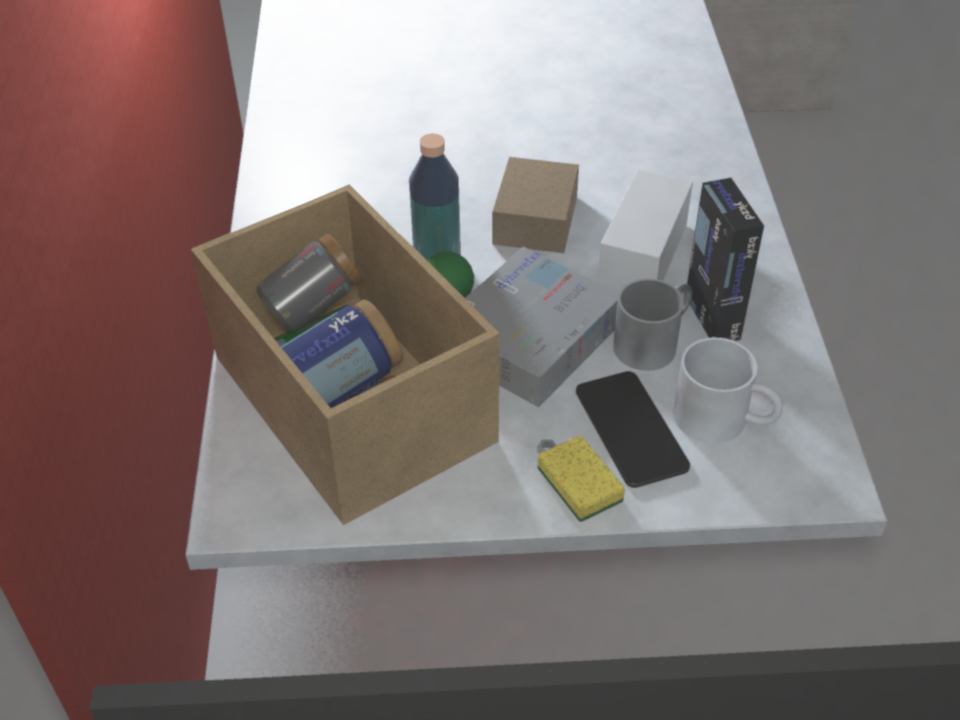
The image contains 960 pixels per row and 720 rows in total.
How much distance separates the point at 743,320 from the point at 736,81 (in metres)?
2.021

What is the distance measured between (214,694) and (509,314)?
2.033ft

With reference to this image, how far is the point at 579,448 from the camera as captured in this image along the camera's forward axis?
131.5cm

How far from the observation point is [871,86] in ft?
11.325

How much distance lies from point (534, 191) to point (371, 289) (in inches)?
10.44

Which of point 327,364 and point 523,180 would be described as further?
point 523,180

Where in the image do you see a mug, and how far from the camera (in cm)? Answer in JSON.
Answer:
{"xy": [649, 337], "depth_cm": 138.9}

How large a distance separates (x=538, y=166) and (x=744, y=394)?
0.473 m

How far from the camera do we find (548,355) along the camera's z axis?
1376 mm

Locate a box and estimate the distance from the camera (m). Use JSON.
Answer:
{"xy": [644, 230], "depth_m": 1.493}

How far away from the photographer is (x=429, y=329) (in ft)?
4.473

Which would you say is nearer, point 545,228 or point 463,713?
point 463,713

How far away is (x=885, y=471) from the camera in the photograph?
248.5cm

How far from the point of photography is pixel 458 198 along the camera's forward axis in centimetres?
148.5

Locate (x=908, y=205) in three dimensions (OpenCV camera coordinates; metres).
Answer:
(1.084, -0.391, 3.080)

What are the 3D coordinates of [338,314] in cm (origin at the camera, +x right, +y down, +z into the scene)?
(-14.9, -4.8, 127.9)

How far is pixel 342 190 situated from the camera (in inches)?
54.98

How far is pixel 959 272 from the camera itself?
290.3 centimetres

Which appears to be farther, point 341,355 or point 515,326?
point 515,326
